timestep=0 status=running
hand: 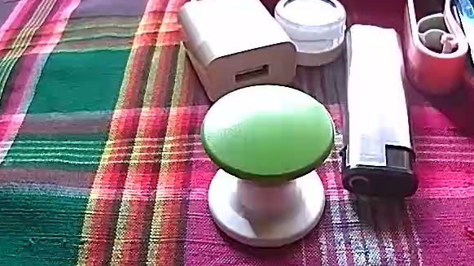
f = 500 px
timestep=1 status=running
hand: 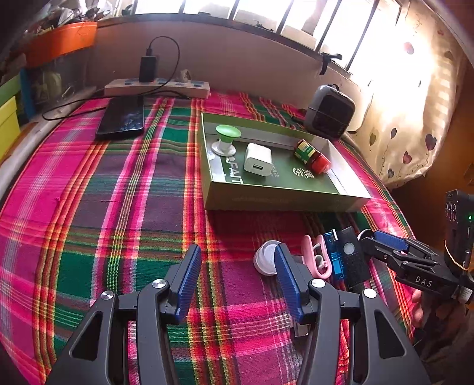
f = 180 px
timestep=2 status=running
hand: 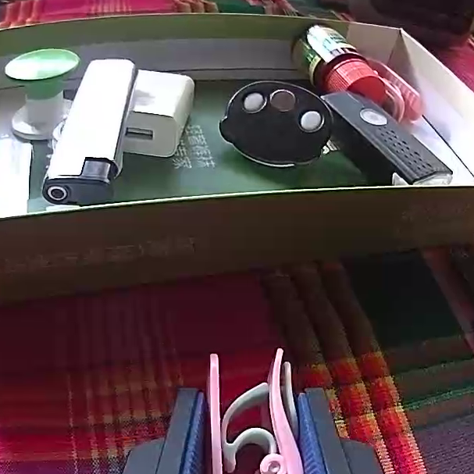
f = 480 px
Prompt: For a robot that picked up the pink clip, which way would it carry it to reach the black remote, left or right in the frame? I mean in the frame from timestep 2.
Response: right

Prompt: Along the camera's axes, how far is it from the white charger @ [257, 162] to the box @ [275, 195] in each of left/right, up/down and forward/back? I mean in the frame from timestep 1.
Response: right: 1.2 cm, down: 4.1 cm and back: 4.3 cm

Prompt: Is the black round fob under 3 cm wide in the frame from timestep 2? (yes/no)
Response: no

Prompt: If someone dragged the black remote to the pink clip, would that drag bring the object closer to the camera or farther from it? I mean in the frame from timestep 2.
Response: closer

